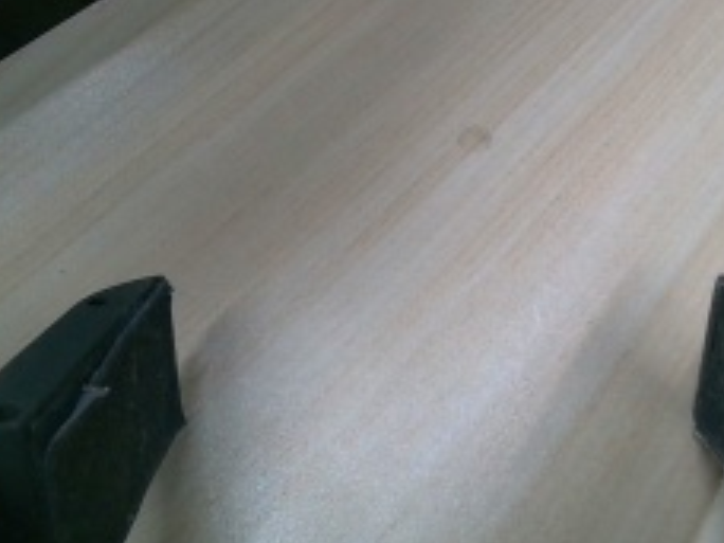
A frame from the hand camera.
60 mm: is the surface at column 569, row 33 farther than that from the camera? yep
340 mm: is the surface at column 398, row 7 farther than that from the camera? nope
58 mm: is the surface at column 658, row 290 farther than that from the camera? yep
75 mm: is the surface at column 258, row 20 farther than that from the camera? yep
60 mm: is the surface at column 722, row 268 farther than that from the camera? yep
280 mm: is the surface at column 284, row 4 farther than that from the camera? nope
